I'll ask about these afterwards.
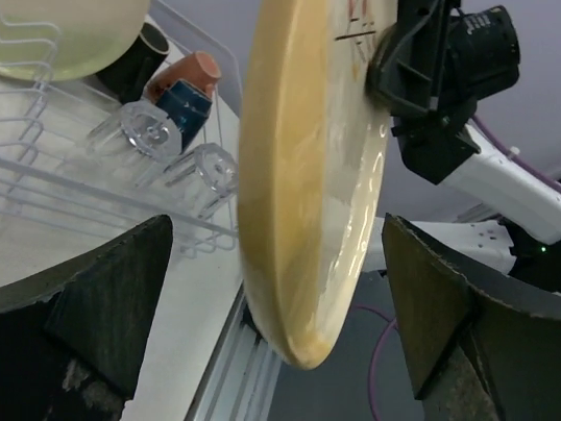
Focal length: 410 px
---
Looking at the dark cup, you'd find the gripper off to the right in this shot.
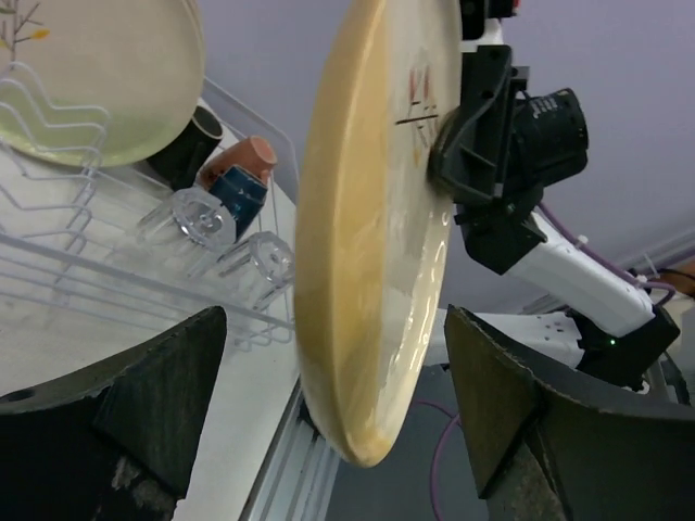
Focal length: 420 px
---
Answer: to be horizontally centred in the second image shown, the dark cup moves right.
